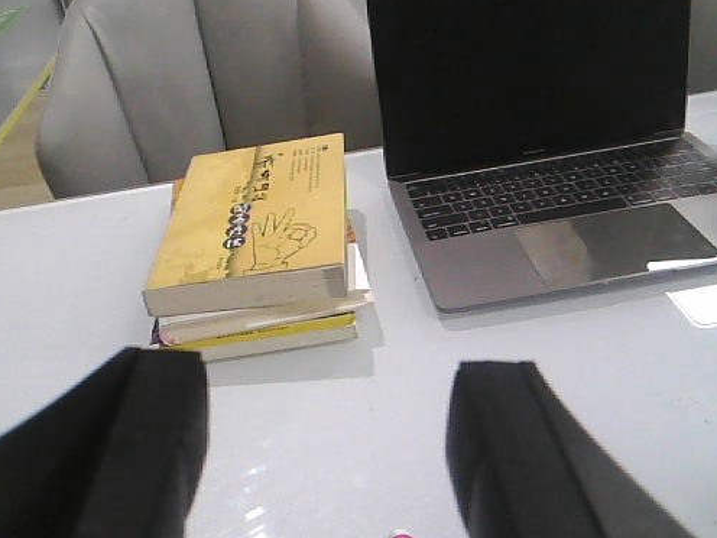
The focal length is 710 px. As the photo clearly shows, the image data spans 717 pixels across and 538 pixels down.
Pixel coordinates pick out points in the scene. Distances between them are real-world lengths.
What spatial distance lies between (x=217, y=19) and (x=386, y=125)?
43.0 centimetres

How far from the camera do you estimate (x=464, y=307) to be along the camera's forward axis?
52.9 cm

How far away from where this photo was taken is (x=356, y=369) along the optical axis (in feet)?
1.637

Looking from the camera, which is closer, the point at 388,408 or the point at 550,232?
the point at 388,408

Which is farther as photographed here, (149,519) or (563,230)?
(563,230)

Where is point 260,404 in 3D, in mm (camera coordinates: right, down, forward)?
(-66, 91, 481)

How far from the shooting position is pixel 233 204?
576mm

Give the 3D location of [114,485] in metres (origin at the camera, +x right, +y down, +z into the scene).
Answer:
(-0.028, 0.025, 0.082)

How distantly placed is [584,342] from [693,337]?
70mm

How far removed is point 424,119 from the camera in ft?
2.210

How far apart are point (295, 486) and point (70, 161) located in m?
0.621

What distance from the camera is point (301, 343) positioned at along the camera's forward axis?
0.519 m

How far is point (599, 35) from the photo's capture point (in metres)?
0.662

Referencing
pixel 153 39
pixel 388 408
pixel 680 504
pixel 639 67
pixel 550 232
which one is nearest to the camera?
pixel 680 504

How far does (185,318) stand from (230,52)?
0.594 m

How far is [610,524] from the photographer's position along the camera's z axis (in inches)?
3.06

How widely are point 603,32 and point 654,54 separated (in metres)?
0.057

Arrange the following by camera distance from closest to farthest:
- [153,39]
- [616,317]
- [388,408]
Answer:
[388,408] < [616,317] < [153,39]

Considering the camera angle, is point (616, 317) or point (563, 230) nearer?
point (616, 317)

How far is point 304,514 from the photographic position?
40.8 cm

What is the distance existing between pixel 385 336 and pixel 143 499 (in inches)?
17.65

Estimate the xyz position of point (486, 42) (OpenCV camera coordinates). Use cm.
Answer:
(11.7, -20.8, 65.0)

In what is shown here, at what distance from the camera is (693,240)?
0.565 metres
